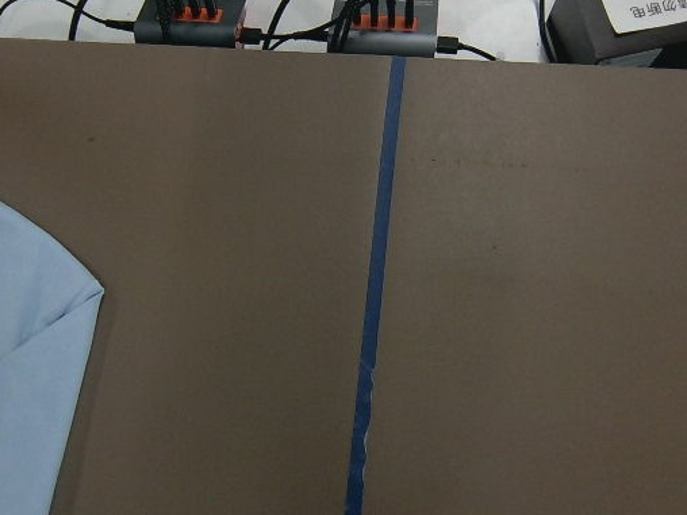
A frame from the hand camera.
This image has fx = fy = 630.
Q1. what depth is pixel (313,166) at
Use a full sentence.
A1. Pixel (313,166) is at a depth of 43.3 cm.

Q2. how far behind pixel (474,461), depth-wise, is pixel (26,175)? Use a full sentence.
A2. The offset in depth of pixel (26,175) relative to pixel (474,461) is 6.2 cm.

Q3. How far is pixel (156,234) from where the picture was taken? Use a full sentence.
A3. The distance between the lens and pixel (156,234) is 43.0 cm.

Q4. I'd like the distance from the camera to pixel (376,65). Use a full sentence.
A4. In this image, the depth of pixel (376,65) is roughly 44.7 cm.

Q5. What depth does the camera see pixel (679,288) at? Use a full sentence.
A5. The depth at pixel (679,288) is 40.0 cm.

